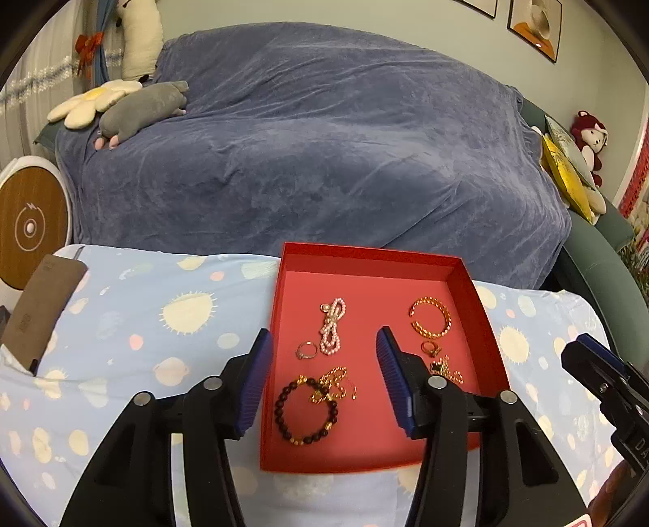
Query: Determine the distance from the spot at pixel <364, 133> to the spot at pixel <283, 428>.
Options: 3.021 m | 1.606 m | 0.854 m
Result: 0.854 m
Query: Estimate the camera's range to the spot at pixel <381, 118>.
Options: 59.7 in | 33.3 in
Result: 33.3 in
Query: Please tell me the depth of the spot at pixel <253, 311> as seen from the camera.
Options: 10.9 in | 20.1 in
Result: 10.9 in
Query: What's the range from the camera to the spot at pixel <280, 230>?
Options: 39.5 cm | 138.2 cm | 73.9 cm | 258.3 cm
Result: 73.9 cm
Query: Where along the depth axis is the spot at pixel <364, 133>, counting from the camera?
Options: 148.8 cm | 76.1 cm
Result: 76.1 cm
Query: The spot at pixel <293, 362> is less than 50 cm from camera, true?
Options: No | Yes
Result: Yes
